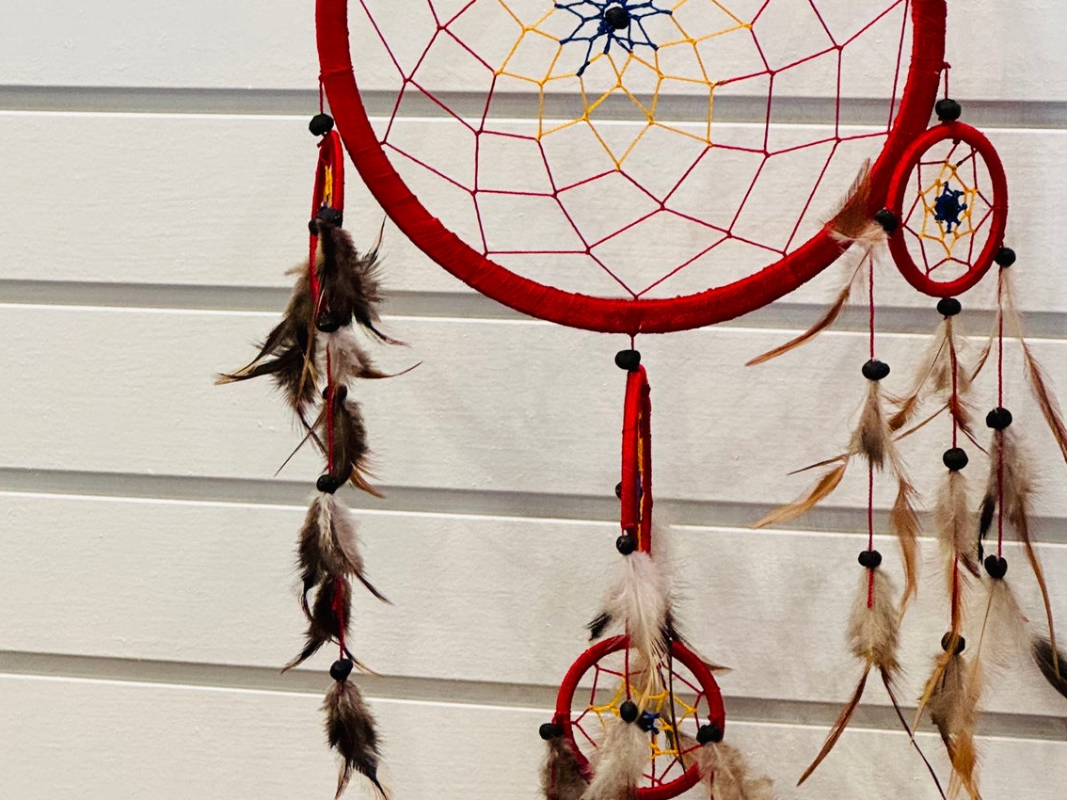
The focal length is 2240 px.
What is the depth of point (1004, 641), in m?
0.83
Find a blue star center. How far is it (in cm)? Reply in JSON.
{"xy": [613, 8], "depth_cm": 79.4}
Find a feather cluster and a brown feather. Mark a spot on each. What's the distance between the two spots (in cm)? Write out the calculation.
Feather cluster: pixel (338, 436), depth ≈ 78.3 cm
Brown feather: pixel (1042, 391), depth ≈ 81.0 cm
Gap across the image ≈ 25.2 cm
Depth gap = 81.0 − 78.3 = 2.7 cm
Distance = √(gap across the image² + depth gap²) = √(25.2² + 2.7²) = 25.3 cm
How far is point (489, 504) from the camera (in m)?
0.87
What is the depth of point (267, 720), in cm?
89.1
